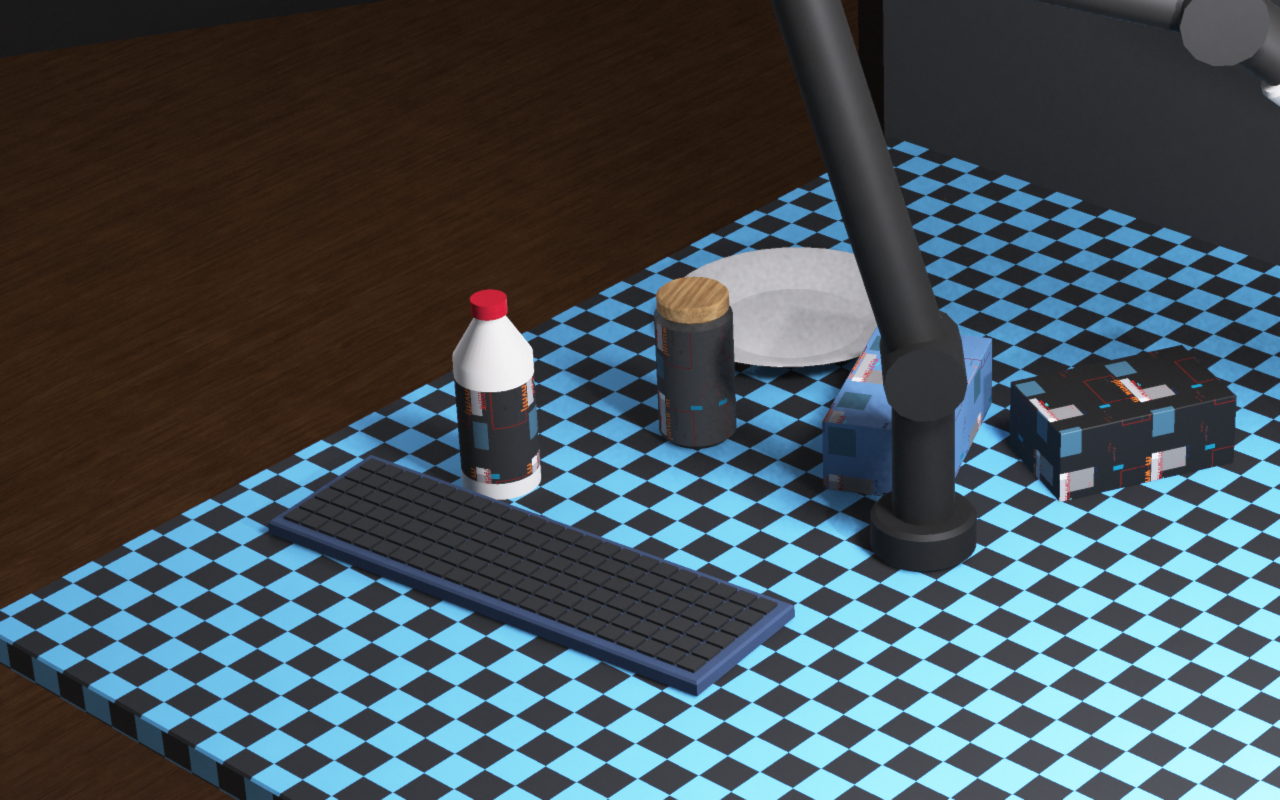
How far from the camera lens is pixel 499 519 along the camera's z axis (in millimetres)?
2745

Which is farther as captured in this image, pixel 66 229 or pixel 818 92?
pixel 66 229

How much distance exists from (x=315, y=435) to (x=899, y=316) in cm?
225.0

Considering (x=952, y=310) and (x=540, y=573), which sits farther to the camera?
(x=952, y=310)

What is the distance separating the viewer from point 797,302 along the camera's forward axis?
3.080m

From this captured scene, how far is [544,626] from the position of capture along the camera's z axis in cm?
261.1

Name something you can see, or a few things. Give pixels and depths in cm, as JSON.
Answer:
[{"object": "box", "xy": [1122, 422], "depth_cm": 274.6}, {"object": "keyboard", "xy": [535, 573], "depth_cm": 267.1}]

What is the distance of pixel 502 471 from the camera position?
9.161 feet

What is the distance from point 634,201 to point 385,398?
706mm

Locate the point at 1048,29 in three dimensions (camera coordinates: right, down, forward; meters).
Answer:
(0.387, -0.351, 3.192)

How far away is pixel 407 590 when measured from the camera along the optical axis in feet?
8.821

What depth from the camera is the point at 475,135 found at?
558.5cm

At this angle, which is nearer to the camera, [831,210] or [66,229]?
[831,210]

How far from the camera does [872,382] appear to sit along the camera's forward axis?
2.818 m

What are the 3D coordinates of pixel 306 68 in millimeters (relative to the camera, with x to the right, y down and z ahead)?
(-579, -576, 5857)

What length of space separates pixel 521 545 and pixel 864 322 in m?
0.483

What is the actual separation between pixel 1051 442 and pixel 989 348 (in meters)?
0.147

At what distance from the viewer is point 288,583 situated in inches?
106.52
